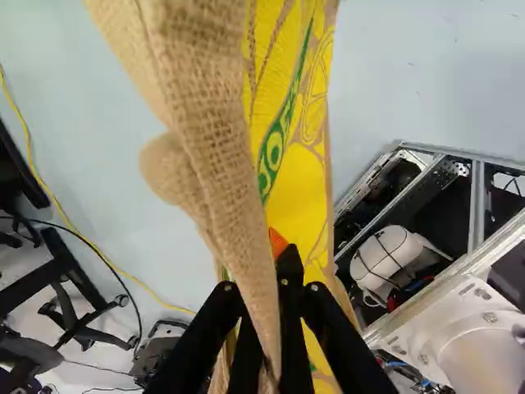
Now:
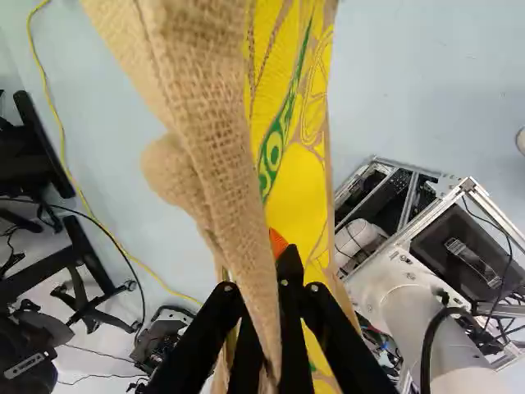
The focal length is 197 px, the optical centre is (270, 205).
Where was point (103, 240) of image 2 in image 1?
[87, 254]
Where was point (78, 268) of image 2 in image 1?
[63, 284]
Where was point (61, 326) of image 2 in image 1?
[48, 350]
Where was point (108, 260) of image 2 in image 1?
[95, 274]
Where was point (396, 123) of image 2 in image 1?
[424, 99]
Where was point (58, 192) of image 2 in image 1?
[31, 202]
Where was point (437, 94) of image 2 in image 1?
[474, 62]
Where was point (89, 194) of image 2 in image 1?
[65, 203]
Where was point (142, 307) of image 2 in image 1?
[137, 321]
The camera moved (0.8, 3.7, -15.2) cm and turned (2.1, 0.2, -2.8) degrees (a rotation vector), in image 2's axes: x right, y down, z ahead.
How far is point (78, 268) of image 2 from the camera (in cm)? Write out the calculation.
Same point in image 1: (63, 284)
Lens distortion: too large to triangulate
Depth ≈ 130.5 cm
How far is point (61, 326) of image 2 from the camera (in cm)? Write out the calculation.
Same point in image 1: (48, 350)
Lens distortion: too large to triangulate
Depth ≈ 101.9 cm
